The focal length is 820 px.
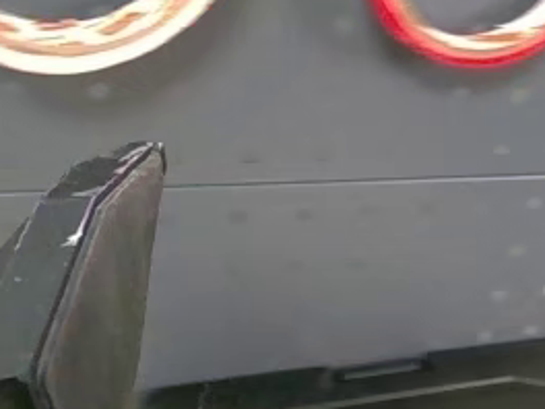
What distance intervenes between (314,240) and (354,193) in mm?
23

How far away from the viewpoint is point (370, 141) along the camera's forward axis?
0.912 ft

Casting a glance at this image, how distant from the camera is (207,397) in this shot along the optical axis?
31.4 centimetres

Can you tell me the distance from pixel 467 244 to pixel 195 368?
0.114 metres

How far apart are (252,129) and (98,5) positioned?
0.064m

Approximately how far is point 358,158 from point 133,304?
0.172 meters

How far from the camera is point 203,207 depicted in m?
0.276

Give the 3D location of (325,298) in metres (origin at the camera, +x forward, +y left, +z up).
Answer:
(0.315, -0.021, -0.035)

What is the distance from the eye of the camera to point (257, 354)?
321 millimetres

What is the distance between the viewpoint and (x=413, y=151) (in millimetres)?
285

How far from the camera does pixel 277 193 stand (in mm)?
280

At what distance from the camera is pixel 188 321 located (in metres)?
0.303

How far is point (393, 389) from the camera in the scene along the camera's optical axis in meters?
0.328

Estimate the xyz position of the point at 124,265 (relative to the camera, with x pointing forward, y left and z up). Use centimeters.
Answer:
(11.5, 2.0, -0.8)

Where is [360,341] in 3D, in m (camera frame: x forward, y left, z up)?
(0.333, -0.036, -0.054)

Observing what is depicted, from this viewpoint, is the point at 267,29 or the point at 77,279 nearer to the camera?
the point at 77,279

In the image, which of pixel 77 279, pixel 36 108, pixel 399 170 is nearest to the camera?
pixel 77 279

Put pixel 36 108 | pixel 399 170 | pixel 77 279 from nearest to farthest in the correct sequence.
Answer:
pixel 77 279 → pixel 36 108 → pixel 399 170

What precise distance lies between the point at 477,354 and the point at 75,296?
0.919 feet

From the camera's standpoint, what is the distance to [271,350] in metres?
0.322

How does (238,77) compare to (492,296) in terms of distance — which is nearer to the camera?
(238,77)

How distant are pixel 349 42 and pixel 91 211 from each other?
16.1 cm

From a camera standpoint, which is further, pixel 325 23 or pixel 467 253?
pixel 467 253
